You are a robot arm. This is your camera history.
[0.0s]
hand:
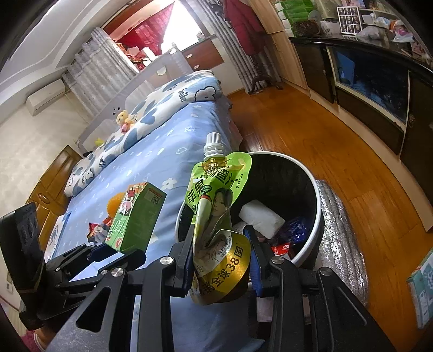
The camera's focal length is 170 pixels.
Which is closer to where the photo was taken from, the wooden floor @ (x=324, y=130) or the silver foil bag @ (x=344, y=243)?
The silver foil bag is the nearer one.
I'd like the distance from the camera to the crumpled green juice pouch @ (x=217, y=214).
About 4.1 inches from the camera.
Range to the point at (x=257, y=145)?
It's 46.5 inches away.
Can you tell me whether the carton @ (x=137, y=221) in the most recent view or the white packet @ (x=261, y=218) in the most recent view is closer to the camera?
The carton, it seems.
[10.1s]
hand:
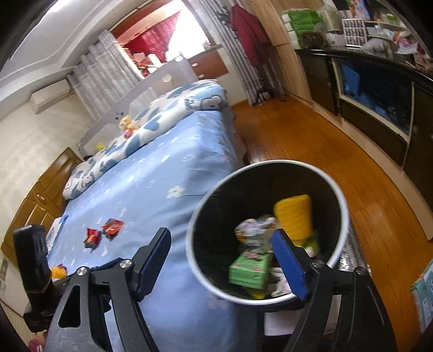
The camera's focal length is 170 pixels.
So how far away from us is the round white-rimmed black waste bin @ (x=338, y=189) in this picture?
It's 6.0 inches away.
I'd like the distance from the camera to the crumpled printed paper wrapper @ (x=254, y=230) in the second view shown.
It's 9.4 inches away.
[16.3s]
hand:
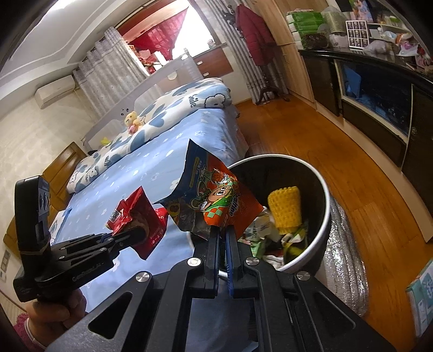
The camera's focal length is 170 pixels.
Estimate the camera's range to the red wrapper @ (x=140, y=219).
The camera is 6.2 inches from the red wrapper @ (x=140, y=219).
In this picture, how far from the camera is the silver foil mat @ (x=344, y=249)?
14.7 inches from the camera.
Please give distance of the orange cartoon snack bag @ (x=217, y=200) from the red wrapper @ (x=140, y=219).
approx 3.6 inches
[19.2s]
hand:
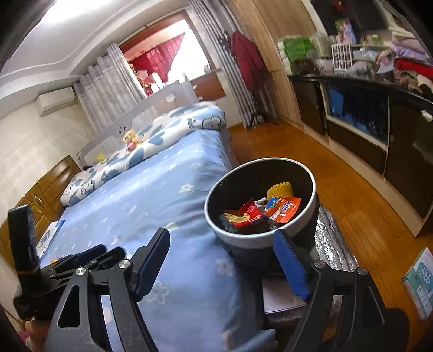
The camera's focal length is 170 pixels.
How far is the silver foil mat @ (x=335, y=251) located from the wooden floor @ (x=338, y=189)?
Roughly 22.1 inches in a straight line.
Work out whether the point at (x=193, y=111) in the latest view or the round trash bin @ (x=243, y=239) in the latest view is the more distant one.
That would be the point at (x=193, y=111) in the latest view.
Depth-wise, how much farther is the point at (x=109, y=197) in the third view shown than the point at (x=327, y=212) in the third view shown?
Looks like 21.9 inches.
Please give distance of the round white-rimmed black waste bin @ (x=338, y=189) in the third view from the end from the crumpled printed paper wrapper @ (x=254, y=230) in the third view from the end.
It's about 5.3 inches.
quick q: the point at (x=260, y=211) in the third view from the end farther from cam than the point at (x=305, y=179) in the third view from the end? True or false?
true
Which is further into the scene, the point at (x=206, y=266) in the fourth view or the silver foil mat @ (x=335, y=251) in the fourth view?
The silver foil mat @ (x=335, y=251) in the fourth view lies farther out.
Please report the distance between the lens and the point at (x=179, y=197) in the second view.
Close to 14.0 inches.
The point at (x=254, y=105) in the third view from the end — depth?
78.0 inches.
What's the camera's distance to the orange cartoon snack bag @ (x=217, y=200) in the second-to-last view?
Somewhere near 4.8 inches.
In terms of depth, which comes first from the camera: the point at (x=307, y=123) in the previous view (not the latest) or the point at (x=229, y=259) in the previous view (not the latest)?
The point at (x=229, y=259) in the previous view (not the latest) is closer.
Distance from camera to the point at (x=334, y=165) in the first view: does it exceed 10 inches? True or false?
true
